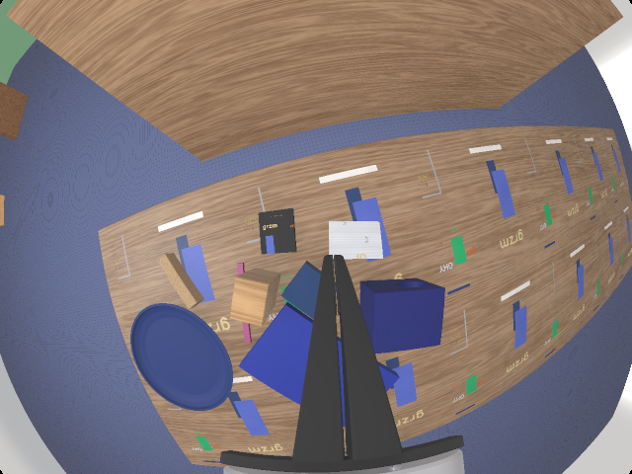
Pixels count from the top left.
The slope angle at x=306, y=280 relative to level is 0°.
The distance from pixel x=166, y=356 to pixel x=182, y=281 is 0.15 m.
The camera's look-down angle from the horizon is 89°.
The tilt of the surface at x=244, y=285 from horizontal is 1°.
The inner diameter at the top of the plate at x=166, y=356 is 0.19 m.
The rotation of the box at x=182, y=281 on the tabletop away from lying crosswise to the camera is 53°.
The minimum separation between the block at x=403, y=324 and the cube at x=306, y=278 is 0.03 m.
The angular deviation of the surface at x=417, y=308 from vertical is 90°.
